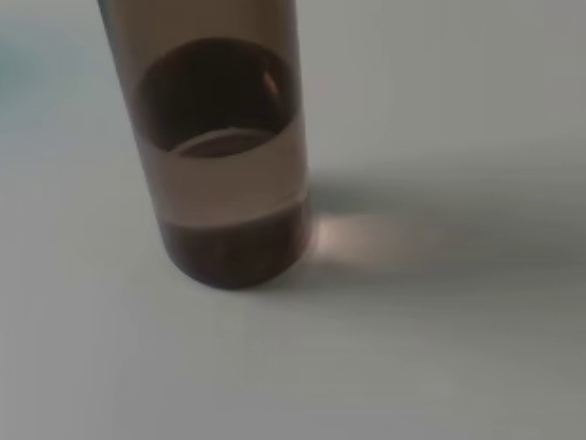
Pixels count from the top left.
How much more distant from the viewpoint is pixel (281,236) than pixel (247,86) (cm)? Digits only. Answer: 6.8
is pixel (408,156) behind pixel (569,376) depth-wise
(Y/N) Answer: Y.
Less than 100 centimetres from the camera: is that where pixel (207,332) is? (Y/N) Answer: Y.
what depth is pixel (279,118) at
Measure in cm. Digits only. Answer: 37.6
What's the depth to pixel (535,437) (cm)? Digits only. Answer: 39.4
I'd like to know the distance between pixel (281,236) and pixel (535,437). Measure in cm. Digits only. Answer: 11.4
